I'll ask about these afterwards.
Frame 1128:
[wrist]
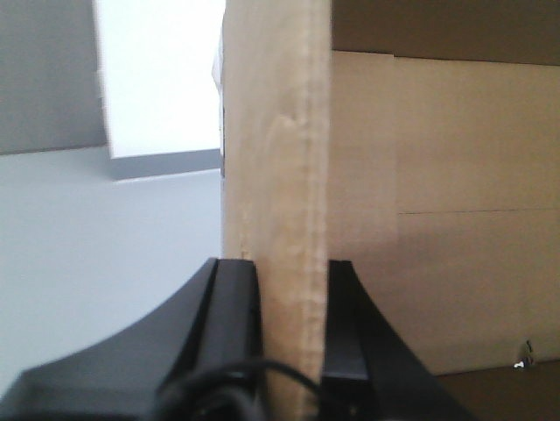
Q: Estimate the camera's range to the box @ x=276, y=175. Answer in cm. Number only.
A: 8.5
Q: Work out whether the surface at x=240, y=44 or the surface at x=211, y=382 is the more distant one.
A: surface at x=240, y=44
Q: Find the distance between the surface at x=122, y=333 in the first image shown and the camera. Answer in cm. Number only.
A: 7.3
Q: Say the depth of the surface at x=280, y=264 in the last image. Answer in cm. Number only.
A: 8.2
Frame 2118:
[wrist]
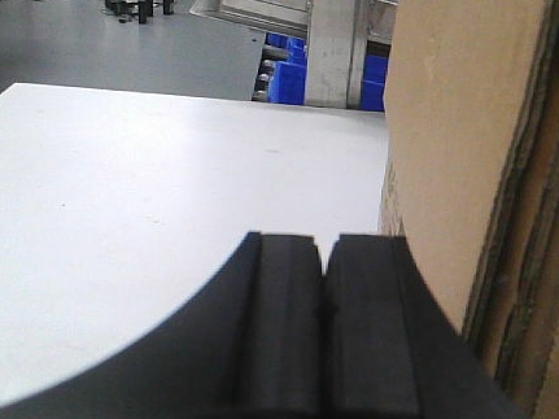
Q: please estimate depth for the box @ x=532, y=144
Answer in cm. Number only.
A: 13.1
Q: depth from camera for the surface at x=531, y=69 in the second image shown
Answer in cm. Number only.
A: 12.4
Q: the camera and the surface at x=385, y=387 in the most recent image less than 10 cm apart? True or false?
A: True
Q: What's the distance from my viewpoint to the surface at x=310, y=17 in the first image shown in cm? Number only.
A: 7.6
